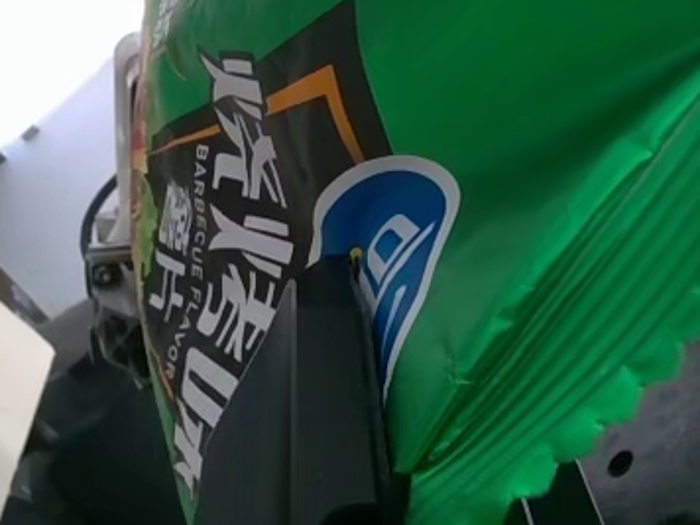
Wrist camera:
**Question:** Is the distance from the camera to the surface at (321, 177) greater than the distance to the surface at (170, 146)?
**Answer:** no

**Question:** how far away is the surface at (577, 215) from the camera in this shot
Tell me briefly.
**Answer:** The depth is 6.4 centimeters.

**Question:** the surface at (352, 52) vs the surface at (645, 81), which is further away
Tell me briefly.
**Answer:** The surface at (352, 52) is further away.

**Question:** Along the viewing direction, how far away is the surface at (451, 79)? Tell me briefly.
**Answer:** I'd estimate 7.6 centimeters.

